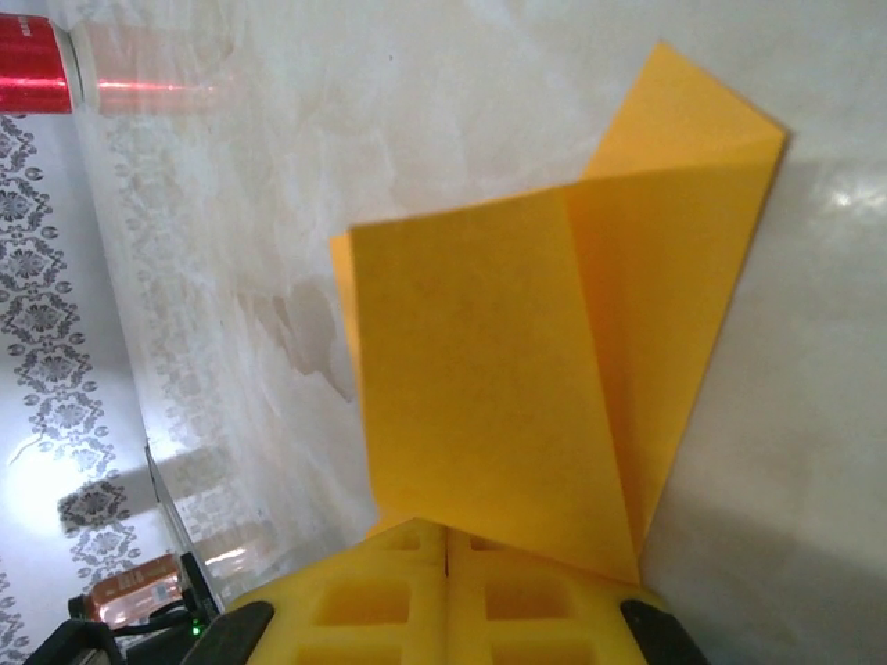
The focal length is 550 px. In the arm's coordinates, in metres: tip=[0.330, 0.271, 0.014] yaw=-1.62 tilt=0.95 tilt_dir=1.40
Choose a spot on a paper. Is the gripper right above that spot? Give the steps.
Paper: at (534, 331)
Where the gripper would land: (473, 531)
Gap right in the picture ~ 0.019 m
Gap up in the picture ~ 0.044 m
Picture right, in the arm's axes = (cos(yaw), sin(yaw)) = (cos(-1.62), sin(-1.62)) = (-0.049, -0.999)
Picture up, in the arm's axes = (-sin(yaw), cos(yaw)) = (0.999, -0.049)
Move = gap right * picture right + gap up * picture up = 0.019 * (-0.049, -0.999) + 0.044 * (0.999, -0.049) = (0.043, -0.021) m
Goal = tip + move = (0.330, 0.271) + (0.043, -0.021) = (0.373, 0.250) m
Length of the move = sqrt(0.043**2 + (-0.021)**2) = 0.048 m
Lined up (within 0.02 m)? 0.048 >= 0.02, so no
